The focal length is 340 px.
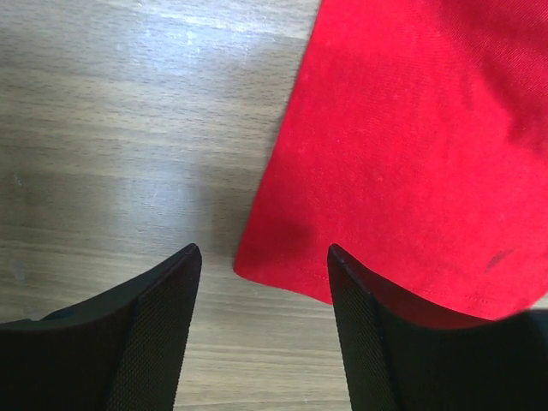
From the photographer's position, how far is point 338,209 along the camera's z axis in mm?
164

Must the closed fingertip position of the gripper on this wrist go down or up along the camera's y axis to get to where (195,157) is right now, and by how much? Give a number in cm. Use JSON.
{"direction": "up", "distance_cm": 4.3}

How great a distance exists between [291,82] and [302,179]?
0.141 feet

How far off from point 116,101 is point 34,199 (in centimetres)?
6.3

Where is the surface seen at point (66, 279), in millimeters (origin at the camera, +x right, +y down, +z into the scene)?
(-109, 36, 172)

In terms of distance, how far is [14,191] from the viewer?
154 mm

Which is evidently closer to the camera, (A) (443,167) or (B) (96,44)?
(B) (96,44)

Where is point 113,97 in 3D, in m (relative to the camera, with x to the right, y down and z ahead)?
(-0.070, -0.048, 0.142)

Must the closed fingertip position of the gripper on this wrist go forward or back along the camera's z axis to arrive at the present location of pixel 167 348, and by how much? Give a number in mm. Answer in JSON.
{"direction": "back", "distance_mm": 42}

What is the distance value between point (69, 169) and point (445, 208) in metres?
0.180

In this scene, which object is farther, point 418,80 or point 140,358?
point 418,80

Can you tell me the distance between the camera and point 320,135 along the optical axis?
0.151 meters

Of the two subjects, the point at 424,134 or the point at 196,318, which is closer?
the point at 424,134

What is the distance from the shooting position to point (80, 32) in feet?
0.436

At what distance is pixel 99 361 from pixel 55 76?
12.5 cm

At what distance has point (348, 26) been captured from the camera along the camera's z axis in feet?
0.445

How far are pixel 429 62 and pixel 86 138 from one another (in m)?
0.153

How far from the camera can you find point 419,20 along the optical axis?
136 millimetres

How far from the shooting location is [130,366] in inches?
3.20

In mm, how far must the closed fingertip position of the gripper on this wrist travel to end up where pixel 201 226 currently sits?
35

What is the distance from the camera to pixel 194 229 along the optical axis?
165 mm

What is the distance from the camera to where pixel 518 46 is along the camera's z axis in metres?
0.141

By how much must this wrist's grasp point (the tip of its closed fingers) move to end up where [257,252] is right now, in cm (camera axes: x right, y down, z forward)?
(-0.3, 0.3, 2.1)

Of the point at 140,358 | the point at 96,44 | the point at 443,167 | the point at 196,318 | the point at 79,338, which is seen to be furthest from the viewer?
the point at 196,318

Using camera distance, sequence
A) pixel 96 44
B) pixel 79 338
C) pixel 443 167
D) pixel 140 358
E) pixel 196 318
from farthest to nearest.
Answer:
pixel 196 318
pixel 443 167
pixel 96 44
pixel 140 358
pixel 79 338

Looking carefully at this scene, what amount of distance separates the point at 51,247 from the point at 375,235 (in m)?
0.162

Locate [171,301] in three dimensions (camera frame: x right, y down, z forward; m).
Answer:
(-0.035, 0.031, 0.111)
